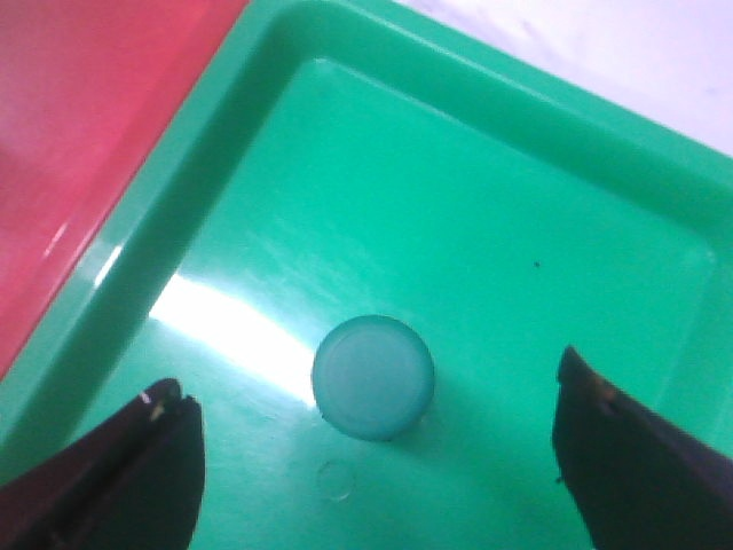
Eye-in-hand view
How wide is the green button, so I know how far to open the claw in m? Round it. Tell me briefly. 0.04 m
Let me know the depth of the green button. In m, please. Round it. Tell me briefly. Maybe 0.17 m.
